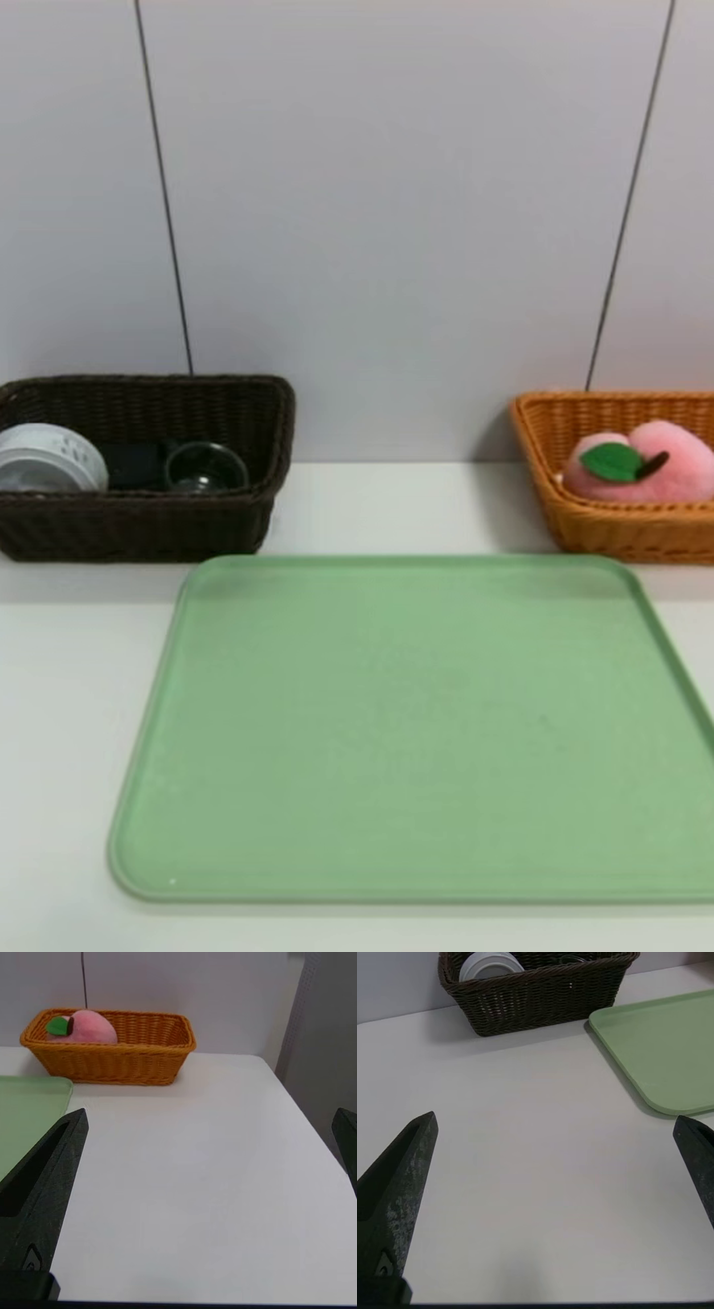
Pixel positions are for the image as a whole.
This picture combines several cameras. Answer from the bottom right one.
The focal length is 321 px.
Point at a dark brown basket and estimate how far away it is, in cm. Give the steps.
Location: (541, 999)
Endpoints: (448, 994), (616, 994)
Apparent span = 616 - 448 = 168 px
Actual span: about 25.6 cm
Depth = focal length * actual span / apparent span = 321 * 25.6 / 168 = 48.9 cm
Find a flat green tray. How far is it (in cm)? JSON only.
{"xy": [710, 1036], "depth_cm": 44.1}
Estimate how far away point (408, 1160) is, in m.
0.094
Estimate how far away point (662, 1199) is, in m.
0.272
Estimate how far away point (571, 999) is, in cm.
49.1
